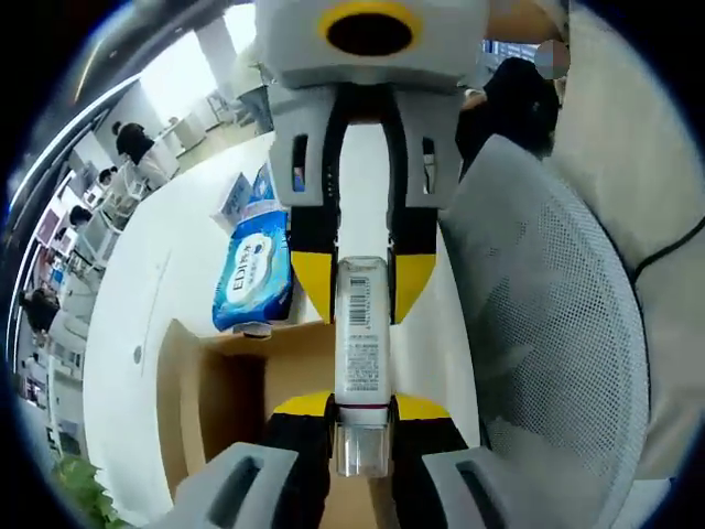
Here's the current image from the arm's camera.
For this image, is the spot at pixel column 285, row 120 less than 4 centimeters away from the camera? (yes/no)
no
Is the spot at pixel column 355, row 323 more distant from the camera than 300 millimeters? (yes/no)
no
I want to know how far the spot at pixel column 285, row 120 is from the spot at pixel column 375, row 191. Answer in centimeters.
30.5 centimeters
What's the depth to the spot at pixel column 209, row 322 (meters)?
0.300 meters
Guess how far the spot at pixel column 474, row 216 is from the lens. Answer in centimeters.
26.9 centimeters
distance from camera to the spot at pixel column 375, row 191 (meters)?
0.363 meters
